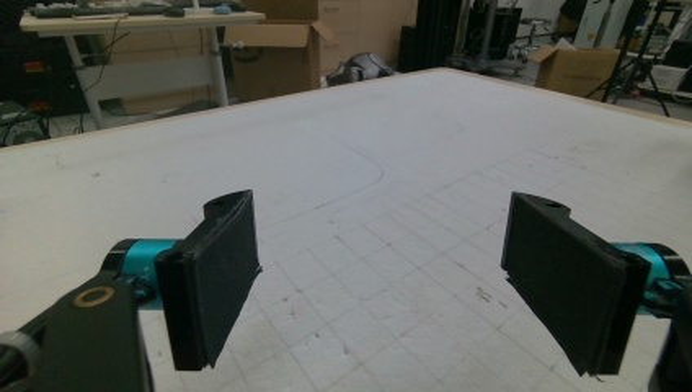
Input: Estimate, in the real 3D scene, the distance from the surface at [673, 17] to the surface at [469, 116]. Answer in centimetres. Leave out the unit.
Output: 392.6
Input: Does the surface at [54, 227] appear deeper in the image than the surface at [588, 41]?
Output: No.
Input: Which one is deeper in the image, the surface at [84, 23] or the surface at [469, 116]?
Output: surface at [84, 23]
Input: For the surface at [673, 17] and the surface at [658, 342], which is farther from the camera?
Output: surface at [673, 17]
Input: Roughly how far is the surface at [588, 41] from the surface at [84, 23] in the actual scene? Answer in centimetres. Leave out the unit.
Output: 411.1
Input: What's the range from the camera to the surface at [403, 57]? Answer in centimetres. Leave out the unit.
Output: 313.3
